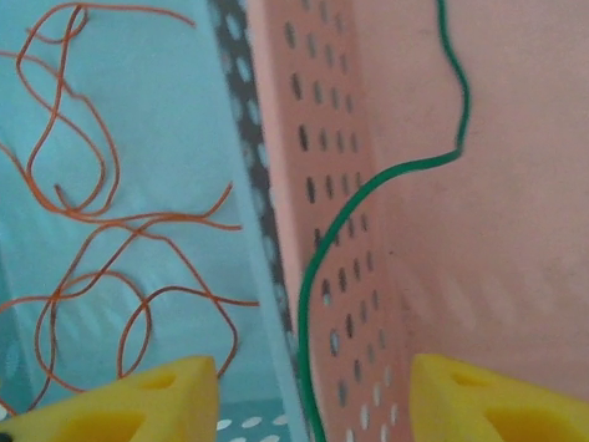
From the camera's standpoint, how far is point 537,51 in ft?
0.565

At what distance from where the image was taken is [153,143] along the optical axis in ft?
0.774

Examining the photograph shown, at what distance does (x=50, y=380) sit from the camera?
0.275 meters

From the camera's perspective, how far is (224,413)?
22.8 cm

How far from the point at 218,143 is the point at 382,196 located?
79 millimetres

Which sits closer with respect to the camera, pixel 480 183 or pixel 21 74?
pixel 480 183

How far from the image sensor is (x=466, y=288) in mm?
192

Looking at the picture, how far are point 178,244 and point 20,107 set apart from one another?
0.121 m

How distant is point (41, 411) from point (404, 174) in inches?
6.05

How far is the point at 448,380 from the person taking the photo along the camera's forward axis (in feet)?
0.256

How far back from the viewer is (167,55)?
8.94 inches

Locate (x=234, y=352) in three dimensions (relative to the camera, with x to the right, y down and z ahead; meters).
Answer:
(-0.028, 0.062, 0.233)

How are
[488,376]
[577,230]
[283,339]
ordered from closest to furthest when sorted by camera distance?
[488,376], [283,339], [577,230]

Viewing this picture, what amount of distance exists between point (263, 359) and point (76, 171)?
136mm

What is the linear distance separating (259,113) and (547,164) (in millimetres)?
109

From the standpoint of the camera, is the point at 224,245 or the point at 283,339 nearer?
the point at 283,339

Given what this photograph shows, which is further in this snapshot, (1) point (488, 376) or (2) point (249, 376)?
(2) point (249, 376)

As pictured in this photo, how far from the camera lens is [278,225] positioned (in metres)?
0.130

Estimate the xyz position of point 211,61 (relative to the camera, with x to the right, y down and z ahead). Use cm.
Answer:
(-2.3, -4.4, 13.2)

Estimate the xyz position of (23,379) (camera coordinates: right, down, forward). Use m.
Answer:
(-0.151, 0.088, 0.278)

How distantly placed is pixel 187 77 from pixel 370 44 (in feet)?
0.284

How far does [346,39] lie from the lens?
18.4cm

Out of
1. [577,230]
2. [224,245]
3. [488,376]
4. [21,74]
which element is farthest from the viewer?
[21,74]
